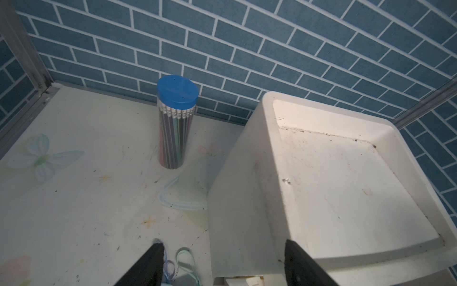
Is the pencil tube seen at (176, 129) on the gripper's line, within 4.7 centimetres? (yes/no)

No

How far does the hand need to go straight ahead to be even with the pencil tube seen at (176, 129)?

22.4 centimetres

